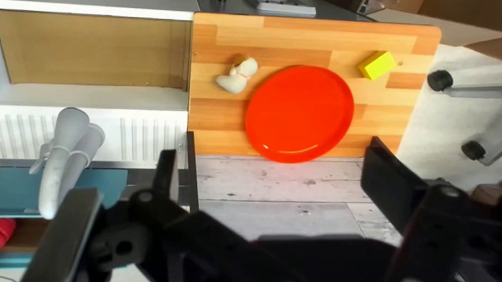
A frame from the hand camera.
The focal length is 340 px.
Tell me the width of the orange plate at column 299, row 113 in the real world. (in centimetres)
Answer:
Roughly 18.6 centimetres
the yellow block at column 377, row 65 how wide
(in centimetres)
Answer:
Roughly 3.8 centimetres
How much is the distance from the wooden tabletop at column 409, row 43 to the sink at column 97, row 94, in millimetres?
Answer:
Roughly 538 millimetres
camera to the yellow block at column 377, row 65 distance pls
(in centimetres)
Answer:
Roughly 55.0 centimetres
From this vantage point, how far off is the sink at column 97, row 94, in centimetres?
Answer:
Roughly 62.1 centimetres
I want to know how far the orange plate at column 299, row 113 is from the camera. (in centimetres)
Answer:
Roughly 59.1 centimetres
